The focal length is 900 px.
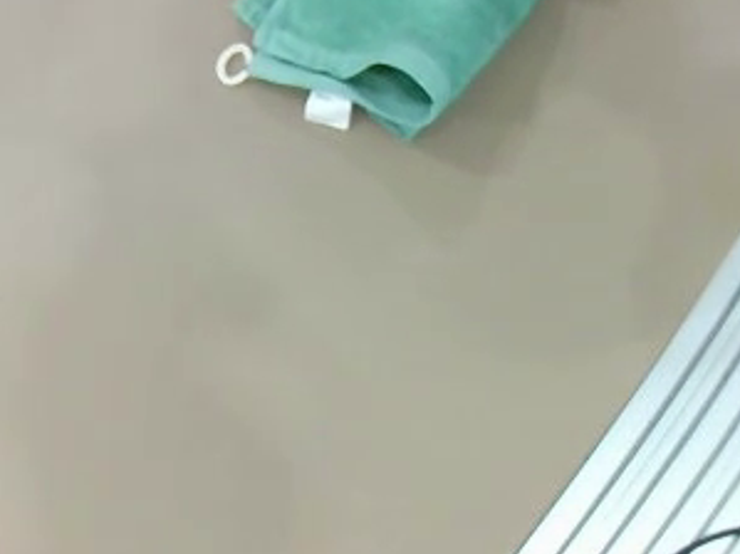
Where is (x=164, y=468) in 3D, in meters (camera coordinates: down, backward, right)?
(0.132, -0.600, -0.141)

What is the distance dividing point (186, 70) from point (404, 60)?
164mm

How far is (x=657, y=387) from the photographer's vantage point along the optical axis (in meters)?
0.72

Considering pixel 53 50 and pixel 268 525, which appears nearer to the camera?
pixel 268 525

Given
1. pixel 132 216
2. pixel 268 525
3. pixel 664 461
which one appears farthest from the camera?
pixel 664 461

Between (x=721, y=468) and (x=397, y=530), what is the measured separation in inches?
12.04

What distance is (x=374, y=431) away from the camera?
596 mm

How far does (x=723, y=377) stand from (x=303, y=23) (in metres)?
0.45

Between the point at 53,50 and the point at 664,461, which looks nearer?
the point at 53,50

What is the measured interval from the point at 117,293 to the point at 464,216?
249mm

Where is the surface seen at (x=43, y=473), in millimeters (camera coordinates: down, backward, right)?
(139, -604, -234)

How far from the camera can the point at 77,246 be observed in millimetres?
630

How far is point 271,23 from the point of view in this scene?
0.64m

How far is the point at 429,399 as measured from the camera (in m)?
0.60

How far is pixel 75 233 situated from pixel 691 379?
0.51m

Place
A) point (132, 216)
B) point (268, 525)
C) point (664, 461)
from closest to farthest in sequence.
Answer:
point (268, 525), point (132, 216), point (664, 461)

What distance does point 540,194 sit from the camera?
615 millimetres

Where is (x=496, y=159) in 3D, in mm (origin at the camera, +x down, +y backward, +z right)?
(-82, -621, 88)

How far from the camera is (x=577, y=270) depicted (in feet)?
1.99

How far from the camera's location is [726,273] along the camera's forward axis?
73.4 cm

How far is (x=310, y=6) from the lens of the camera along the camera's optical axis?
0.64 metres

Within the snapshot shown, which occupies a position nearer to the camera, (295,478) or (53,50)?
(295,478)

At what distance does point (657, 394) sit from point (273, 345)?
0.33 metres
